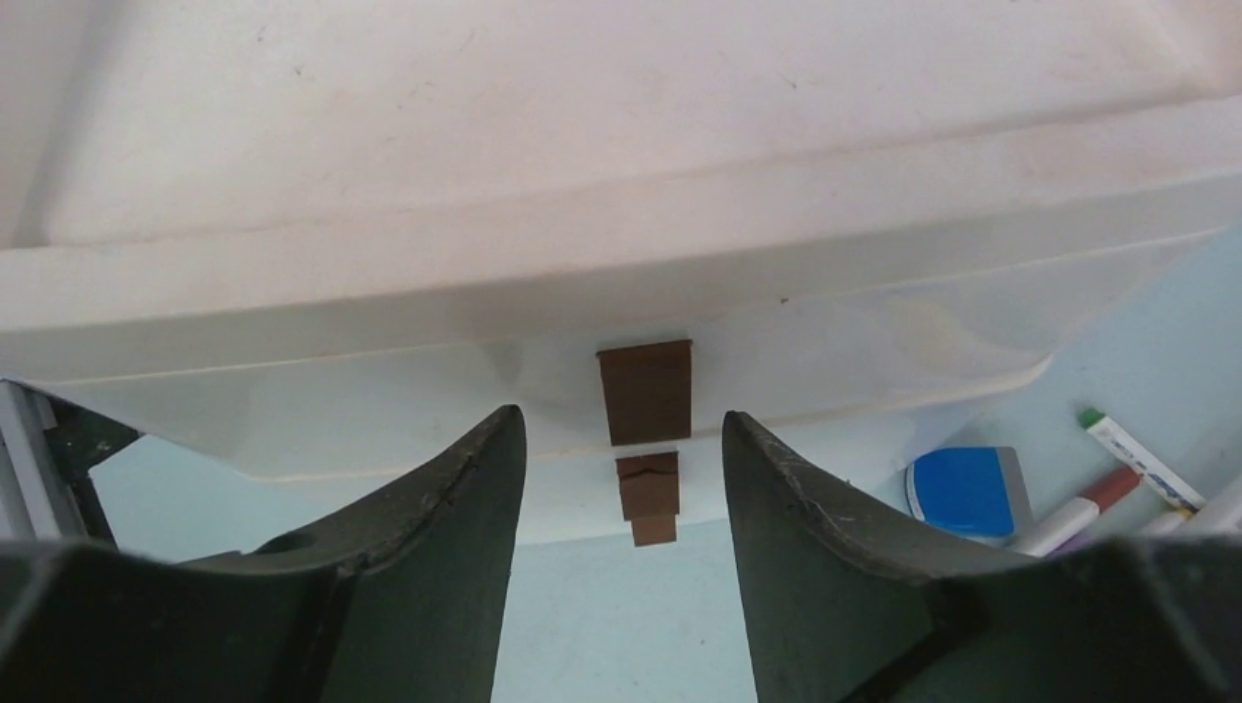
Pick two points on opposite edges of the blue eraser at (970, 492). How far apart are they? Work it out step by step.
Actual span ≈ 5.6 cm
Opposite edges: (907, 492), (1024, 492)
Span in pixels = 1024 − 907 = 117 px
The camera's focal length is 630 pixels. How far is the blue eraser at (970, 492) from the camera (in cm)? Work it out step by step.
Depth = focal length × actual span / span in pixels = 630 × 5.6 / 117 = 30.2 cm
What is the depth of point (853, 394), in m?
0.185
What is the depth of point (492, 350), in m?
0.131
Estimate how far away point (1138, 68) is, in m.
0.125
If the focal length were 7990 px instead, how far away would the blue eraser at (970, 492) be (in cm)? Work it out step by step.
Depth = focal length × actual span / span in pixels = 7990 × 5.6 / 117 = 382.4 cm
